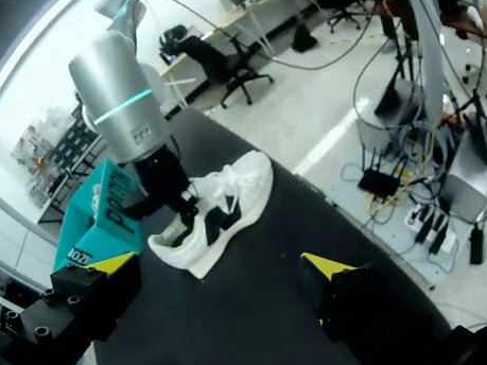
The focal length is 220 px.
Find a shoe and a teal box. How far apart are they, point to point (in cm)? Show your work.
Shoe: pixel (232, 194), depth ~ 40.9 cm
Teal box: pixel (115, 235), depth ~ 50.7 cm
Difference across the image ~ 31.3 cm
Depth difference = 50.7 - 40.9 = 9.8 cm
Total distance = sqrt(difference across the image**2 + depth difference**2) = sqrt(31.3**2 + 9.8**2) = 32.8 cm
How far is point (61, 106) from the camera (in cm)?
254.7
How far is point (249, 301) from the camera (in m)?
0.32
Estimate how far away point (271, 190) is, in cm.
44.4
